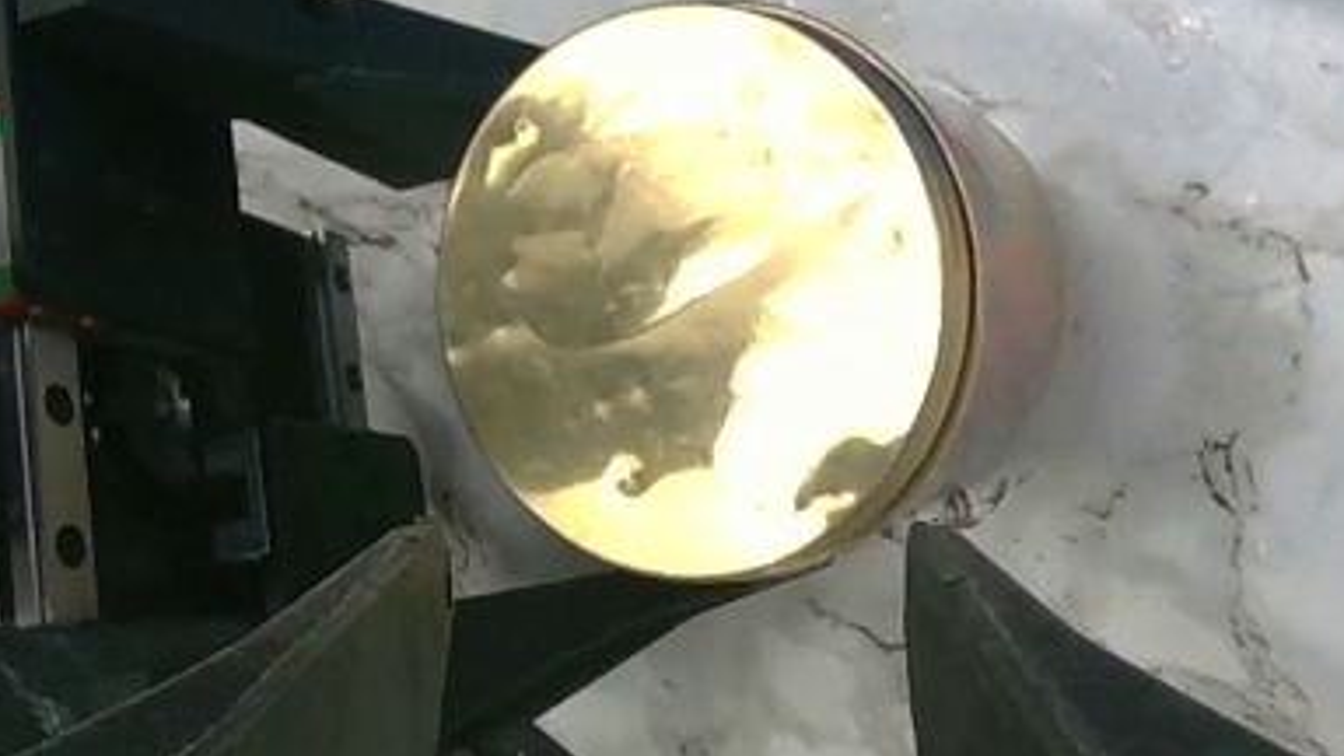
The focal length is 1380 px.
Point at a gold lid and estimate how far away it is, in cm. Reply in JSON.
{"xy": [701, 239], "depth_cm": 18.8}
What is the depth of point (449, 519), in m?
0.300
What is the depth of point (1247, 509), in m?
0.223
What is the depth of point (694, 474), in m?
0.190
